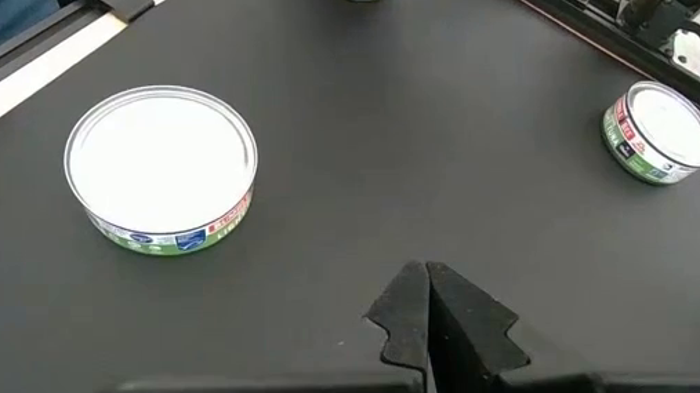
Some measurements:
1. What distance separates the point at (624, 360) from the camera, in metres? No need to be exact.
0.26 m
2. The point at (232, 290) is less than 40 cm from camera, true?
Yes
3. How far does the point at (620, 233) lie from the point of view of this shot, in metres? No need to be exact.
0.31 m
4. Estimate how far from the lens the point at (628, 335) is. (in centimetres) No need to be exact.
27 cm
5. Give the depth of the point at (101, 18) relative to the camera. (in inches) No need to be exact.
12 in
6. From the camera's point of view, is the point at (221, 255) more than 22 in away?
No
